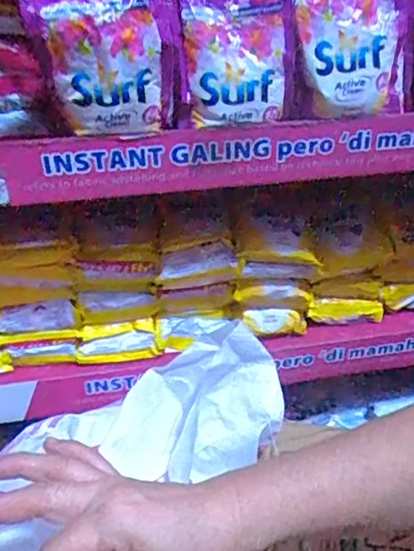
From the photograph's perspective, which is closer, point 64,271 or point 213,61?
point 213,61

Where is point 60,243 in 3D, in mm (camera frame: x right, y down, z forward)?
(-142, -32, 544)

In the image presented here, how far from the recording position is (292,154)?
1.483 feet

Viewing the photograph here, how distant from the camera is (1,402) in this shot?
55.1 centimetres

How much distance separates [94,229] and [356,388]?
0.38 meters

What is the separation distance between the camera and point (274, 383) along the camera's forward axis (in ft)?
1.66

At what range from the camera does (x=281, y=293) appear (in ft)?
1.98

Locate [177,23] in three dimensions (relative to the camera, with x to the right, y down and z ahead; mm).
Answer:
(-22, -185, 404)

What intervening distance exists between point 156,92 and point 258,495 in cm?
28.6

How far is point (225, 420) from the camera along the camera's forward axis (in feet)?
1.67

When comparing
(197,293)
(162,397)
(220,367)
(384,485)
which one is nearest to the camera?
(384,485)

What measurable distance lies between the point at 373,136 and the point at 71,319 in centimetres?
34.9

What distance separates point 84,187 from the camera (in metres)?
0.44

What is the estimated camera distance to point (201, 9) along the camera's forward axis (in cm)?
40.8

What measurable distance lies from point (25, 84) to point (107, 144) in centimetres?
9.5

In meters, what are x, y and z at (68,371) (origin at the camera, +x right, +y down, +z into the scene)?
(-0.151, 0.104, 0.615)

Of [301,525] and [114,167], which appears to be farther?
[114,167]

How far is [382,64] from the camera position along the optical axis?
0.42 m

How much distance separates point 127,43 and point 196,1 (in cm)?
6.8

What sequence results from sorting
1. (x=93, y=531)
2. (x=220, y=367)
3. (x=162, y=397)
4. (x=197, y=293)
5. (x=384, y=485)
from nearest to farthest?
1. (x=93, y=531)
2. (x=384, y=485)
3. (x=220, y=367)
4. (x=162, y=397)
5. (x=197, y=293)

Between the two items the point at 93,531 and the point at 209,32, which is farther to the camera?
the point at 209,32

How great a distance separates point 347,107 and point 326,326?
0.919 feet

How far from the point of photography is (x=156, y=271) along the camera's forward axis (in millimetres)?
555
